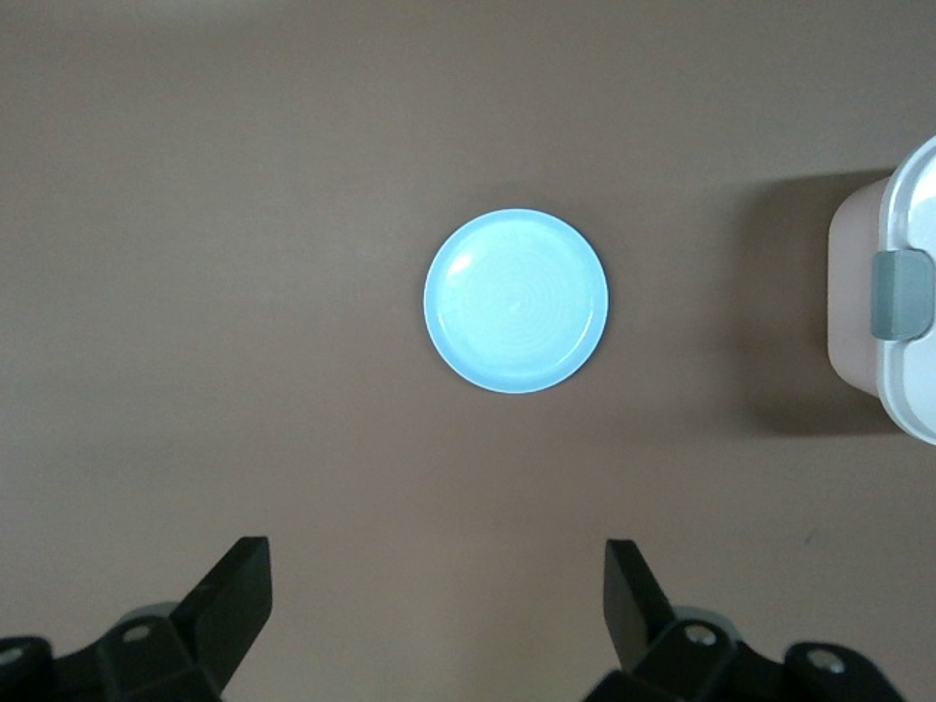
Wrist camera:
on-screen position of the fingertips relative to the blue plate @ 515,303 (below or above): Below.
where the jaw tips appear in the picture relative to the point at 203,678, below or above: Above.
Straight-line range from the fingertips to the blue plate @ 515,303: 0.440 meters.
